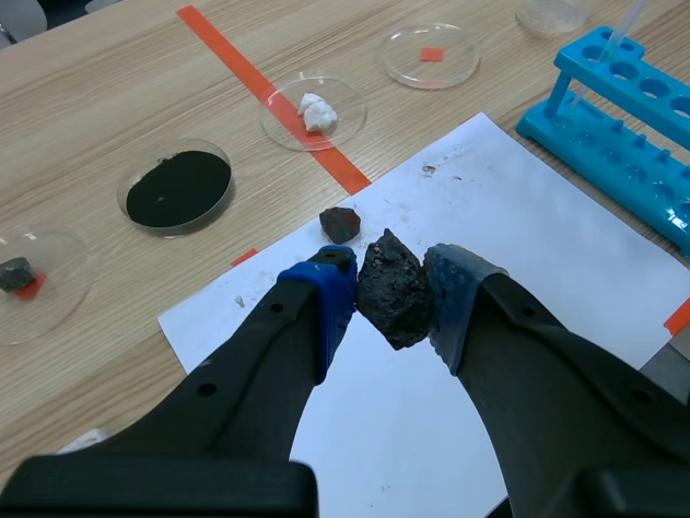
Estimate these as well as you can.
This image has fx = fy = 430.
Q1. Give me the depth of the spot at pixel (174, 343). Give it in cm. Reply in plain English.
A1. I'd say 27.6 centimetres.

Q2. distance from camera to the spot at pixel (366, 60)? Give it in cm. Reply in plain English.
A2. Roughly 40.8 centimetres from the viewpoint.

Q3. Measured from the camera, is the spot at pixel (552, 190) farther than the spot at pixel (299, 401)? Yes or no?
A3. yes

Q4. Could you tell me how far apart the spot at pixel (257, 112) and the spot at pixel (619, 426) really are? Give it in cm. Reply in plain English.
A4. Roughly 37.1 centimetres in a straight line.

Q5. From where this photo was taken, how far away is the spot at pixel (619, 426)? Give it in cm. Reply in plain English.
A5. 6.9 centimetres, roughly.

